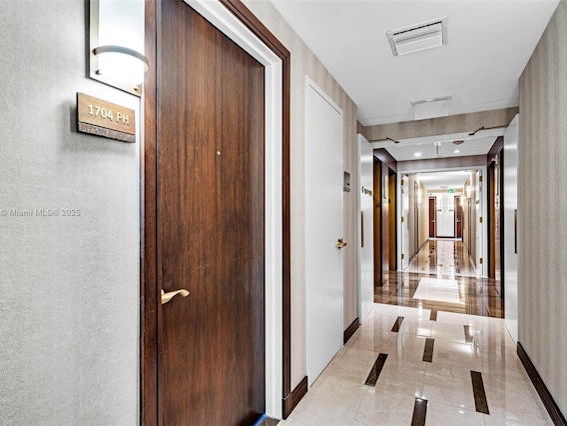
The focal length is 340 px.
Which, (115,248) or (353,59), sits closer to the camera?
(115,248)

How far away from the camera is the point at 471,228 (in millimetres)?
9169

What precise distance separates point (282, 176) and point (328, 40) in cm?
111

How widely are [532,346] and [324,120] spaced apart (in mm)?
2366

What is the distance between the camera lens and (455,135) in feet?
13.8

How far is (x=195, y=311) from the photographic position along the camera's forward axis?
1507mm

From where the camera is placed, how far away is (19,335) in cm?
80

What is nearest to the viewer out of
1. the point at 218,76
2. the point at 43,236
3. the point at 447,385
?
the point at 43,236

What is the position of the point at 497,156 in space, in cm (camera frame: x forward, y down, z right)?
(557, -91, 346)

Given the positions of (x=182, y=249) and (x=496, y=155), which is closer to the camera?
(x=182, y=249)

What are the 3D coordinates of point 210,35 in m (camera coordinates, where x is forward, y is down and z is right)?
(1.61, -0.86, -0.36)

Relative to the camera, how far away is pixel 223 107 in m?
1.70

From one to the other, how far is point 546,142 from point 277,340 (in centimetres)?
218

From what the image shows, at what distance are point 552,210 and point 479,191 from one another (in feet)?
17.9

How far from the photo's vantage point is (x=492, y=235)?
6326 millimetres

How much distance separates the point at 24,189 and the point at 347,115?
3166 millimetres

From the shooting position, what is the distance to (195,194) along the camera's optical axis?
59.0 inches

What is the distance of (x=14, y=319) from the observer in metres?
0.79

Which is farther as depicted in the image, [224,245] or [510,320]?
[510,320]

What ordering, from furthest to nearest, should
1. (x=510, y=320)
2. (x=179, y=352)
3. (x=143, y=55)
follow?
(x=510, y=320), (x=179, y=352), (x=143, y=55)

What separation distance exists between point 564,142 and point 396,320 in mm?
2668

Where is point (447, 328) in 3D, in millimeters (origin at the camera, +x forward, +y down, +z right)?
(3719, 1253, 1778)

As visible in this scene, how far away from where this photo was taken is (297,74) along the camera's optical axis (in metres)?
2.32
